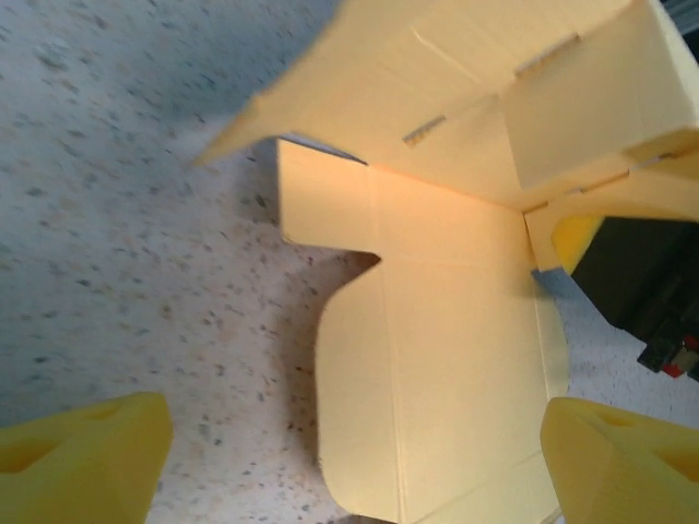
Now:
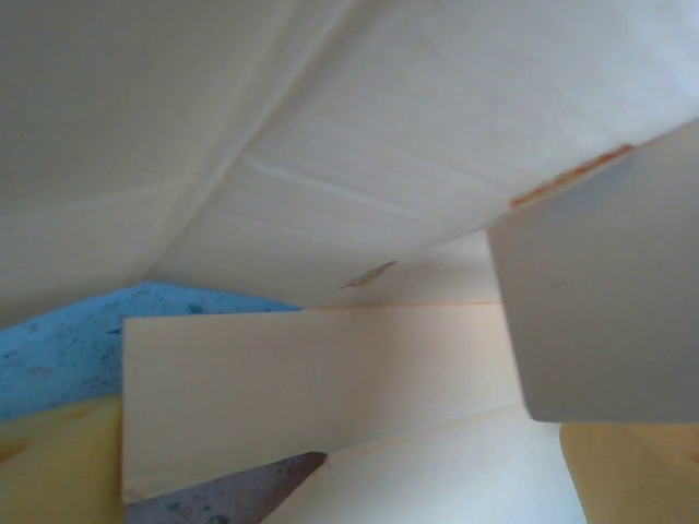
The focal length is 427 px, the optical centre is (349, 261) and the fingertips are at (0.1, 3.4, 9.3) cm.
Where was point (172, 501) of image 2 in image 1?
[286, 271]
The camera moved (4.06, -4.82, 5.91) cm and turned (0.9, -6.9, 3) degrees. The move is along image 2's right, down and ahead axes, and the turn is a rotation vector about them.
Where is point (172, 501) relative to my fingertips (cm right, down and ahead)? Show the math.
Same point in image 1: (286, 271)
Lens distortion: small
With the camera's turn undone = (286, 271) rotated by (-0.9, 6.9, -3) degrees = (339, 279)
Shift in y = 279 − 501 = -222 px
Pixels from centre = 279 − 261 = 18 px
Depth = (focal length × move down − pixels from centre × move ahead) / shift = (427 × (-4.82) − 18 × 5.91) / (-222) = (-2058.14 − 106.38) / (-222) = -2164.52 / (-222) = 9.8 cm
Right of the camera = (x − centre x) × depth / focal length = (172 − 349) × 9.8 / 427 = -4.1 cm
Down from the camera = (y − centre y) × depth / focal length = (501 − 261) × 9.8 / 427 = 5.5 cm
From the fingertips = (right, down, depth) − fingertips = (-4.1, 5.5, 9.8) − (0.1, 3.4, 9.3) = (-4.2, 2.1, 0.5) cm
Is that point where the fingertips would close? no
